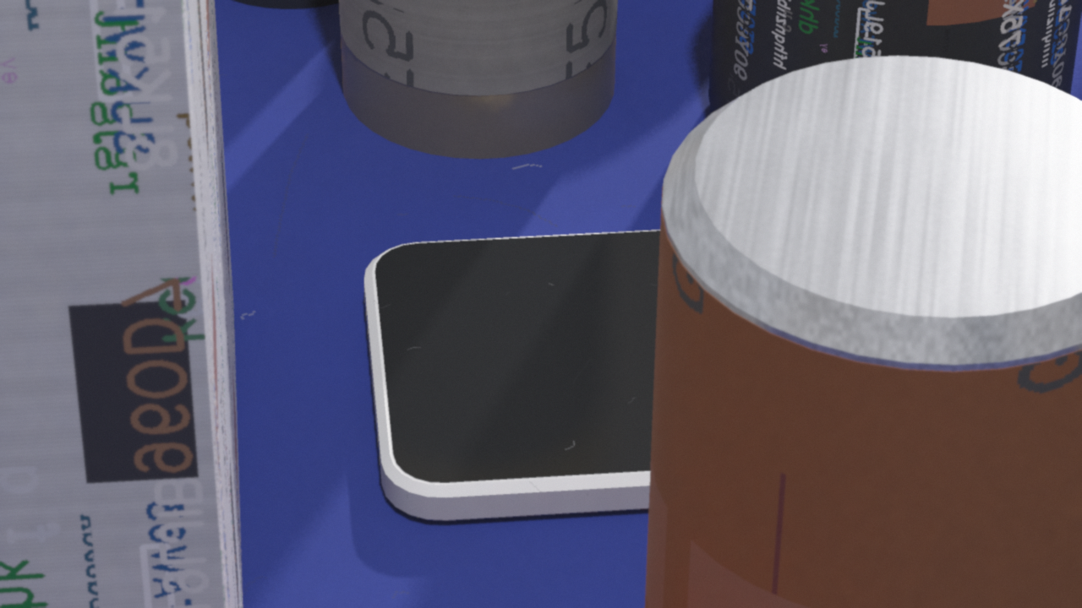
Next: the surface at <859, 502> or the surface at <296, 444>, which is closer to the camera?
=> surface at <859, 502>
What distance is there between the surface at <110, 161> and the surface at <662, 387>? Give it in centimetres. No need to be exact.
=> 9
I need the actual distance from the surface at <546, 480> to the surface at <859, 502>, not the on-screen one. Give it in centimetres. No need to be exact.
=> 14
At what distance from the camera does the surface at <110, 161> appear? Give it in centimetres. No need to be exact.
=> 33
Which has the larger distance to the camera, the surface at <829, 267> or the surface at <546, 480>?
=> surface at <546, 480>
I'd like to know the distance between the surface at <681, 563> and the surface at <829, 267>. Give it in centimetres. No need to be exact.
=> 5
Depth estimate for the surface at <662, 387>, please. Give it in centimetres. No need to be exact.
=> 40
